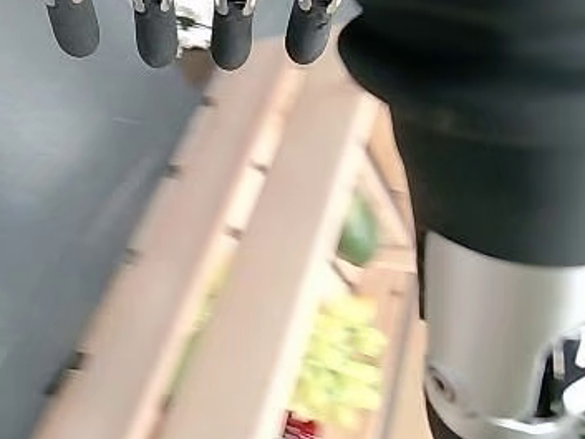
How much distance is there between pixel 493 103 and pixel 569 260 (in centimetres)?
2.7

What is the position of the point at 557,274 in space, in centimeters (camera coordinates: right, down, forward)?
(3.6, 0.7, 7.7)

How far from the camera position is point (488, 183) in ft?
0.232

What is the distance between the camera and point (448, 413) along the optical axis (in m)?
0.104

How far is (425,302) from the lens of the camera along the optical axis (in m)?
0.096

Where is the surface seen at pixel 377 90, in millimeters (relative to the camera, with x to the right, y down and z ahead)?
(11, -17, 71)

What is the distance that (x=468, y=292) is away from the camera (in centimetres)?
8.5

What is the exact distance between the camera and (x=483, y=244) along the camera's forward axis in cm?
7.8

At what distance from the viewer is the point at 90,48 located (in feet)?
0.534

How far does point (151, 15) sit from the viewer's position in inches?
6.51

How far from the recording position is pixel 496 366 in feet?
0.299

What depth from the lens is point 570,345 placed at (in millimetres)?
85

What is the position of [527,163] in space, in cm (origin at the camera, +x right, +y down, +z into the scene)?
(2.8, -0.7, 6.6)
